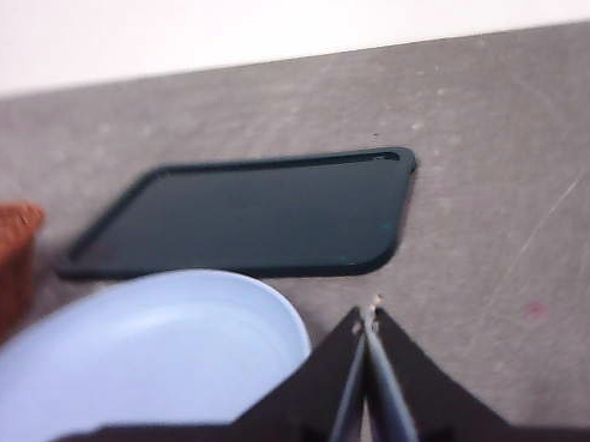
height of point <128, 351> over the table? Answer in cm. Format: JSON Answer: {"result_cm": 0.0}
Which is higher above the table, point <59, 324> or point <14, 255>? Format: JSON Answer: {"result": "point <14, 255>"}
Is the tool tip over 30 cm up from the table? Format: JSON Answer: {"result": false}
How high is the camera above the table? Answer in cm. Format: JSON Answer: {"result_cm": 21.7}
